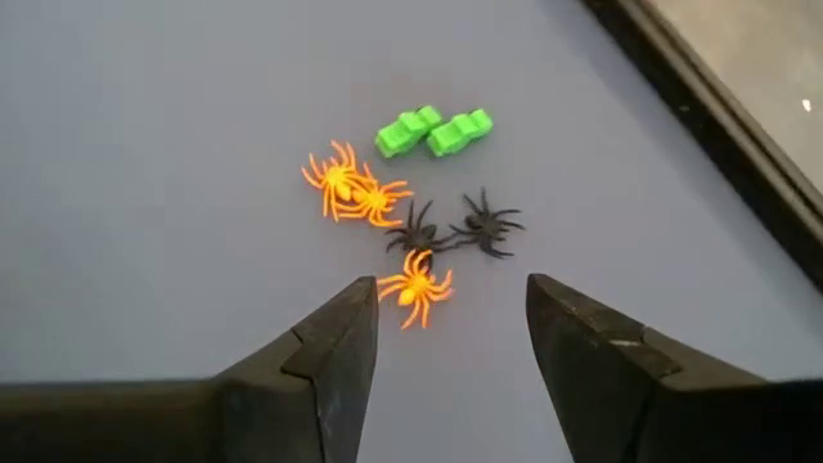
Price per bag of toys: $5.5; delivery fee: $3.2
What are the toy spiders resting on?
They are resting on a flat grey surface.
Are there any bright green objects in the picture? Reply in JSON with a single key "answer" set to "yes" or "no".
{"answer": "yes"}
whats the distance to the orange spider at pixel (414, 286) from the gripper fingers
Around 0.081 m, I'd say.
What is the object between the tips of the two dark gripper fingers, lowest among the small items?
It is an orange toy spider.
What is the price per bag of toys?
The price per bag of toys is $5.5.
